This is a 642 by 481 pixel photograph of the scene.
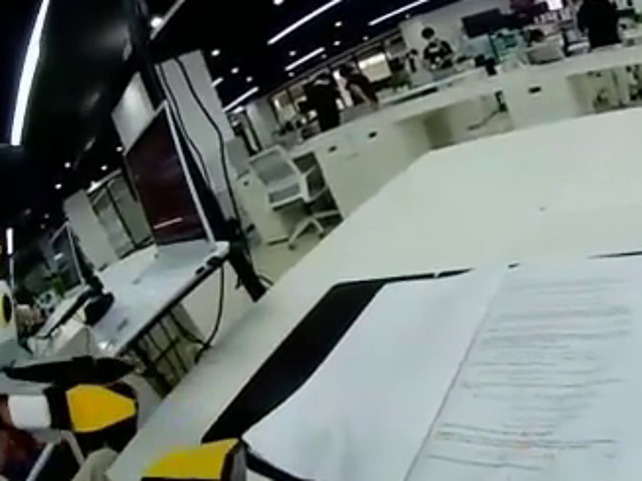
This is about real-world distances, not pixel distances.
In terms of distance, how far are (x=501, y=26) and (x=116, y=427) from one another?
5920 millimetres

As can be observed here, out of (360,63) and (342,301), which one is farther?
(360,63)

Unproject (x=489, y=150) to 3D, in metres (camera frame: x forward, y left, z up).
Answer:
(0.949, -0.405, 0.231)

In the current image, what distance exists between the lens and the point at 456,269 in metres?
0.498

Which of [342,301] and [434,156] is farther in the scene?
[434,156]

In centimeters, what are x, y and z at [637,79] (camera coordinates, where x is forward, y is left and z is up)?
(334.9, -328.5, 192.6)

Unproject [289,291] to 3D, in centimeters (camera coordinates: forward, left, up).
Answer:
(71.6, 5.6, -8.6)

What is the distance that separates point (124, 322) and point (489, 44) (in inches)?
224.25

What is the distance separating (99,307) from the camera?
758mm

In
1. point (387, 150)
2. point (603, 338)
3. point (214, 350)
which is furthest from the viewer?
point (387, 150)

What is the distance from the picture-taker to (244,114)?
6.090 metres

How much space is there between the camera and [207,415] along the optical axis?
48.6 centimetres

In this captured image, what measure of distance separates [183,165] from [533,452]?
57.3cm

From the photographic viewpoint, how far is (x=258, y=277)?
0.853 m

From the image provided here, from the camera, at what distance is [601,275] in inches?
12.61

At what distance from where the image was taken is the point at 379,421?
319 mm

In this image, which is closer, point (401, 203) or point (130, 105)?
point (401, 203)

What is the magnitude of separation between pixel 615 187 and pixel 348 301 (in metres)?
0.420

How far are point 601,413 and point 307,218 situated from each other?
133.53 inches

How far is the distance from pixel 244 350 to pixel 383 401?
308 mm

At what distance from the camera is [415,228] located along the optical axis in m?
0.692

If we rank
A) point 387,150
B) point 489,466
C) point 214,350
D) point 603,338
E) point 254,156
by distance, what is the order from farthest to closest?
point 254,156 > point 387,150 > point 214,350 > point 603,338 > point 489,466

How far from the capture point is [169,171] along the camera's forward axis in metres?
0.650
